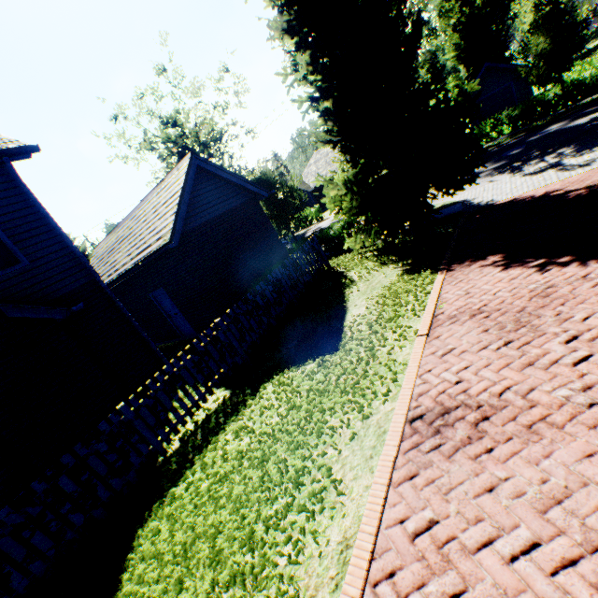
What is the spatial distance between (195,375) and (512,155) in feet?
67.1

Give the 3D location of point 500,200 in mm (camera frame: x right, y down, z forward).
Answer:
(8197, -4013, 12172)

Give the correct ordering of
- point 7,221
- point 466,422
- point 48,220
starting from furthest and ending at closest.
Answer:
1. point 48,220
2. point 7,221
3. point 466,422

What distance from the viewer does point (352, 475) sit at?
3605 millimetres

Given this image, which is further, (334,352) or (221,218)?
(221,218)

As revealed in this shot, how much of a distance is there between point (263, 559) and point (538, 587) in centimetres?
239

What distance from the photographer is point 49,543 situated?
14.3 feet

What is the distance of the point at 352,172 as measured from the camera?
9883 millimetres

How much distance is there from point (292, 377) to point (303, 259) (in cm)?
504

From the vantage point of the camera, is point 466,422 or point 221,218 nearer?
point 466,422

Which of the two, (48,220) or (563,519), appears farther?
(48,220)

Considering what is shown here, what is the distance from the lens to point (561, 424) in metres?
2.97

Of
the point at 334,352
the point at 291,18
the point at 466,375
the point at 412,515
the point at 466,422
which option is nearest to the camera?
the point at 412,515

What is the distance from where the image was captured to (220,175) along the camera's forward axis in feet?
37.7

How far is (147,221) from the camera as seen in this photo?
38.5 feet

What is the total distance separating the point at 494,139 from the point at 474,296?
24514 millimetres

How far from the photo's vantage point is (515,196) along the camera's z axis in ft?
38.3

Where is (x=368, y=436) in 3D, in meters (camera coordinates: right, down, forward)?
(0.93, 1.84, 3.99)

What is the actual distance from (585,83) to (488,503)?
2937cm

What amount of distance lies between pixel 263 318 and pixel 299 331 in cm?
106

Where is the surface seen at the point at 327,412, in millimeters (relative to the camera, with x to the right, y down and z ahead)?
(444, 1769, 4660)

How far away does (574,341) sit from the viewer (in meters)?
3.77

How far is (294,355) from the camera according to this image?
7.24m
